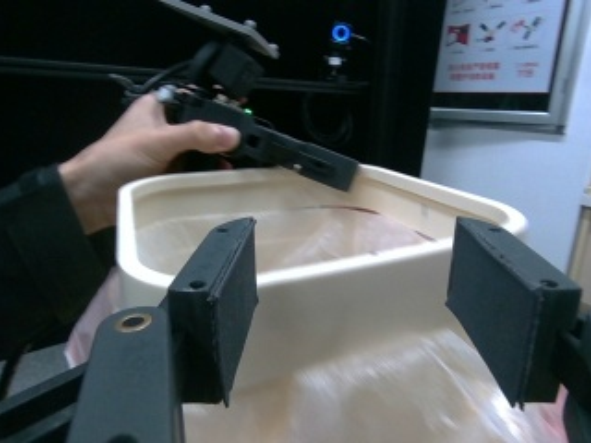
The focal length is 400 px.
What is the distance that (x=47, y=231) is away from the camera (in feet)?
0.861

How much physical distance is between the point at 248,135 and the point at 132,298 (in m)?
0.167

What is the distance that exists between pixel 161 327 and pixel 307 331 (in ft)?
0.187

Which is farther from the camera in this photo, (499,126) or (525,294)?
(499,126)

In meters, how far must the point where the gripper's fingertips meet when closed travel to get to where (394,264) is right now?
0.024

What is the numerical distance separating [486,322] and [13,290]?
11.21 inches

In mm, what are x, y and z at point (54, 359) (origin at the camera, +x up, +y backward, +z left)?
(-450, -1354, 785)

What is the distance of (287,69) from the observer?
1447mm

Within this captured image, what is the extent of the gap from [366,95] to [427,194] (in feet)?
4.813

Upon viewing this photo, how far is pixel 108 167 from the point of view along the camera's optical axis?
265mm

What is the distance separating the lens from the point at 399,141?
1586 mm

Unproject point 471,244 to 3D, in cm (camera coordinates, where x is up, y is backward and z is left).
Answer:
(-0.5, -9.2, -4.1)

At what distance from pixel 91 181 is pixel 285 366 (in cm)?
21.1

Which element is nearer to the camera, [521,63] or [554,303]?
[554,303]

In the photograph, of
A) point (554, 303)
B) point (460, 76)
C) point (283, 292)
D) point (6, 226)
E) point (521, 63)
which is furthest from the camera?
point (460, 76)

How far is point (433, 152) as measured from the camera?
5.812 feet

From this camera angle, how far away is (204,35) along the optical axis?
125.7cm

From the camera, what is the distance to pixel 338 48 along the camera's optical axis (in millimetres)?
1506

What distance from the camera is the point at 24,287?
0.267 metres

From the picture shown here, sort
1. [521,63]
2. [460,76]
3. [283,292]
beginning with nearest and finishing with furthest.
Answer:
[283,292] < [521,63] < [460,76]

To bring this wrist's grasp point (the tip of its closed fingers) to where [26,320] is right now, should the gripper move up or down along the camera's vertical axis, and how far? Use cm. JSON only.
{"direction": "down", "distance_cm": 5.9}

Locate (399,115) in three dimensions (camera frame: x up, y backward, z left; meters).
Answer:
(0.420, -1.563, -0.414)

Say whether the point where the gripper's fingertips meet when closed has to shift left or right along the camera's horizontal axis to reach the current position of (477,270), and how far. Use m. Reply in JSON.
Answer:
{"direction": "right", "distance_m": 0.025}

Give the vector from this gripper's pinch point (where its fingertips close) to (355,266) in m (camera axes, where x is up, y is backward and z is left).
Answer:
(-0.007, -0.008, -0.002)

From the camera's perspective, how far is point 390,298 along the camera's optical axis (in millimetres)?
132

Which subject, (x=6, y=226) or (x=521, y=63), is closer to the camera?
(x=6, y=226)

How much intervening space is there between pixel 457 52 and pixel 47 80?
141.2 centimetres
